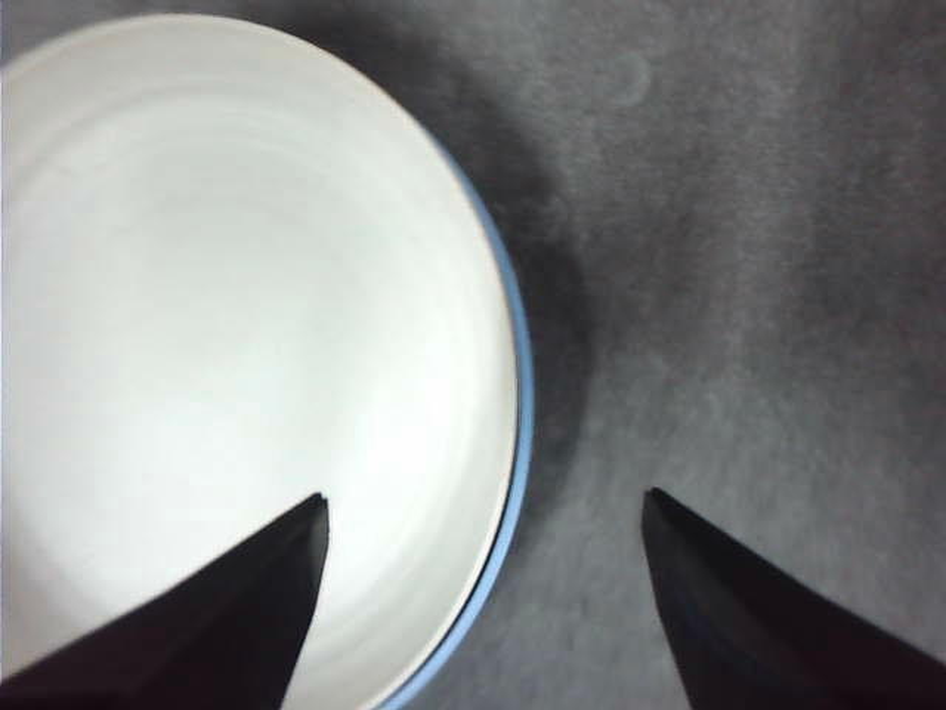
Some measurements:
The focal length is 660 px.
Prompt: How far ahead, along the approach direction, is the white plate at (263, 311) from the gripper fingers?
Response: 9.9 centimeters from the fingertips.

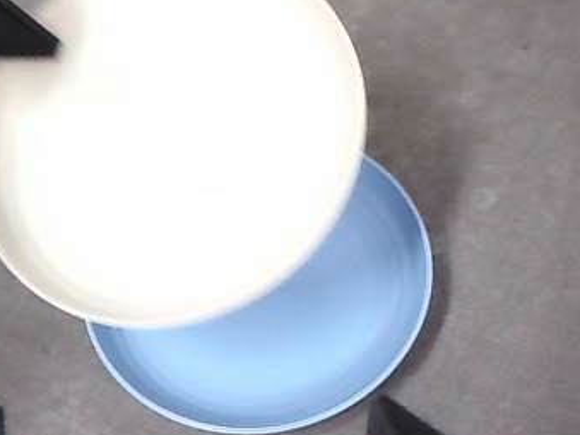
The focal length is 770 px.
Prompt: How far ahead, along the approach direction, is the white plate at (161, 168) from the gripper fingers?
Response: 26.4 centimeters from the fingertips.

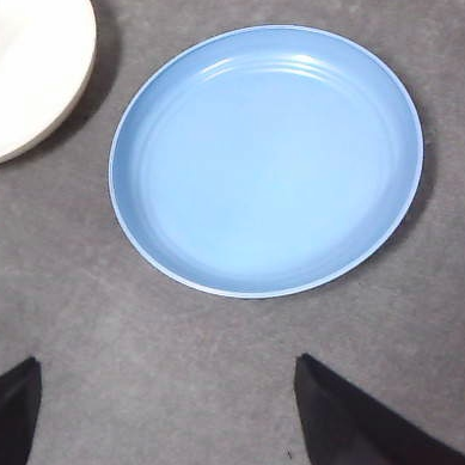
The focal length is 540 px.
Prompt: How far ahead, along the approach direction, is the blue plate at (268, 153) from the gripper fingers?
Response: 26.5 centimeters from the fingertips.

